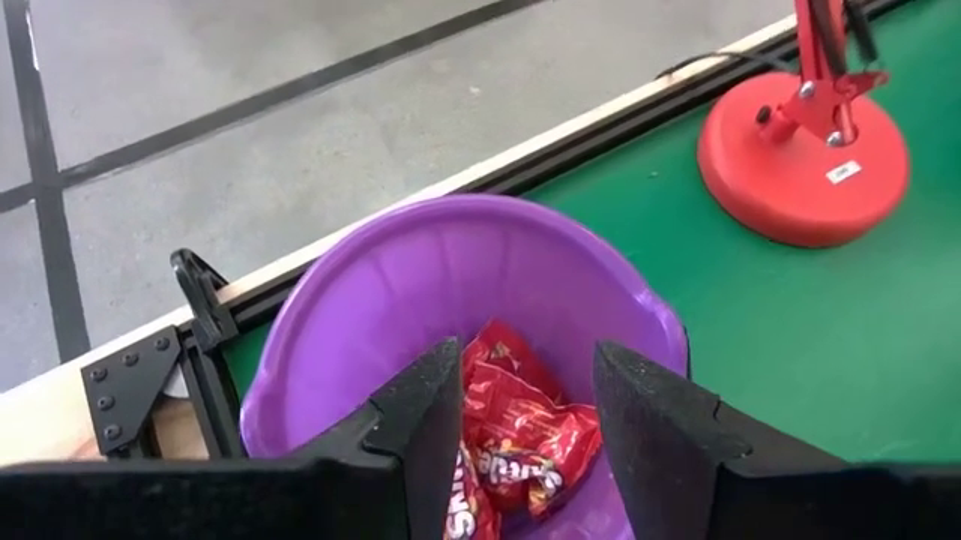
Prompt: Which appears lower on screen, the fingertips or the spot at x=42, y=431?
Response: The spot at x=42, y=431

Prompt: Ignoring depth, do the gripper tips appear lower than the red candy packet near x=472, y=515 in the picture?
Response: No

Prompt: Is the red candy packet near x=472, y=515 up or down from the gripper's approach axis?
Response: Down

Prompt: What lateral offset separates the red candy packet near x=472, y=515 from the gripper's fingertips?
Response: Left by 1.6 centimeters

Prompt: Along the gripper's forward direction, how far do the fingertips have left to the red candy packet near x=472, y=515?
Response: 7.6 centimeters

